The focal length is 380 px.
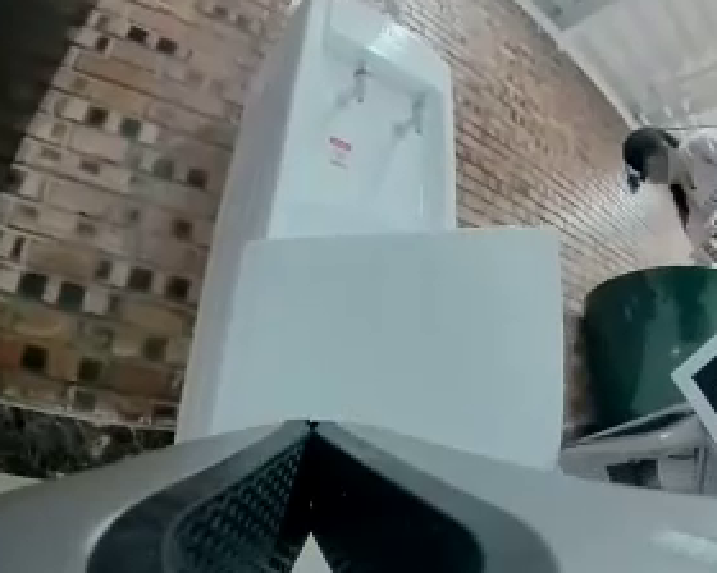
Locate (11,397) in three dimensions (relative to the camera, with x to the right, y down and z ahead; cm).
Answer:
(-55.6, 20.1, 48.0)

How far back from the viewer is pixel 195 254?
2.298 ft

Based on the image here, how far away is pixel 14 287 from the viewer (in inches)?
19.63

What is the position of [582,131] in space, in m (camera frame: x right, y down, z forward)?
(1.347, -0.878, 2.060)

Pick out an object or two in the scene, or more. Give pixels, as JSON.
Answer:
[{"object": "door", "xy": [377, 341]}]

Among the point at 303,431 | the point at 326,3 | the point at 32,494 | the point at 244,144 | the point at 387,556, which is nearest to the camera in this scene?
the point at 32,494

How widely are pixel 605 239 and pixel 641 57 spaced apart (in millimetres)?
1851

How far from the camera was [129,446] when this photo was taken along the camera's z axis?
57.6 cm

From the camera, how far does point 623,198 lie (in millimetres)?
2325

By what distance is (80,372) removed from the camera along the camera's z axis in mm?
555

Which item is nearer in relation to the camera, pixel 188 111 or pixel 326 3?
pixel 326 3

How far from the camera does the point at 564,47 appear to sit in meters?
2.249

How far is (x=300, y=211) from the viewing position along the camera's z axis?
1.341 feet

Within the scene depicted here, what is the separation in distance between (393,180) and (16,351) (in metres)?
0.667

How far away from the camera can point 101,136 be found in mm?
603

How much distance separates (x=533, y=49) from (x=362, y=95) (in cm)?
202.1

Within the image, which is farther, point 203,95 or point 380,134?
point 203,95

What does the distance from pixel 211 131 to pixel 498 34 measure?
1.628m
